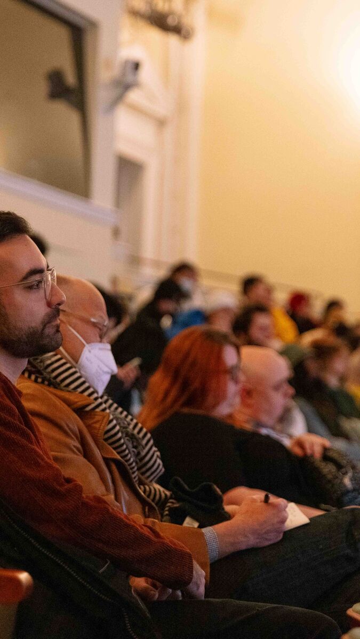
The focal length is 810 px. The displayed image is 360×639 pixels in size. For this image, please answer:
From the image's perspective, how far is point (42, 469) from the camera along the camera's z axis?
1.43 m

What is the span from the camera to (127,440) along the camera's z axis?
207cm

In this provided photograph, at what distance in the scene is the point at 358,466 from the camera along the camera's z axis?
9.71ft

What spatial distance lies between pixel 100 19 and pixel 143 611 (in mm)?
5917

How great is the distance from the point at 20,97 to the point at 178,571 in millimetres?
5018

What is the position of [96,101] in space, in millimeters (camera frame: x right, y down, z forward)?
(-686, -1797, 6664)

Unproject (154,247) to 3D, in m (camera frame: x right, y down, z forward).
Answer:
(-0.38, -1.06, 11.88)

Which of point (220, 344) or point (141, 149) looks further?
point (141, 149)

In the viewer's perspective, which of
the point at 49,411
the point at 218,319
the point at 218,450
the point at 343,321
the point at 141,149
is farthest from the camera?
the point at 141,149

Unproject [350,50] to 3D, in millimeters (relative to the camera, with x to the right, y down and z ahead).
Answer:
(2509, -3976, 11914)

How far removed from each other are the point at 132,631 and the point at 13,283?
69 cm

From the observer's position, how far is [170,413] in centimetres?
259

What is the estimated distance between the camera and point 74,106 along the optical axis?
6.50 metres

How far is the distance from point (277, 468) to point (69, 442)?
92 centimetres

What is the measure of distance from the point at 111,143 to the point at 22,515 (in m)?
5.81

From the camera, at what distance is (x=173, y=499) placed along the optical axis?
2.10 metres

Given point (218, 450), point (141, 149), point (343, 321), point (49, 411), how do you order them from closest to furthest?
point (49, 411) → point (218, 450) → point (343, 321) → point (141, 149)

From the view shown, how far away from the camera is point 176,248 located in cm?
1215

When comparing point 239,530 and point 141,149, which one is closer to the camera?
point 239,530

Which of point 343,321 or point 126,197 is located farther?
point 126,197

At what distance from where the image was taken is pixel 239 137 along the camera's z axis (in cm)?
1245

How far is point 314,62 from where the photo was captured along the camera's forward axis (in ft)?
39.3

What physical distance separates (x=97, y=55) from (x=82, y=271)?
1.79 meters
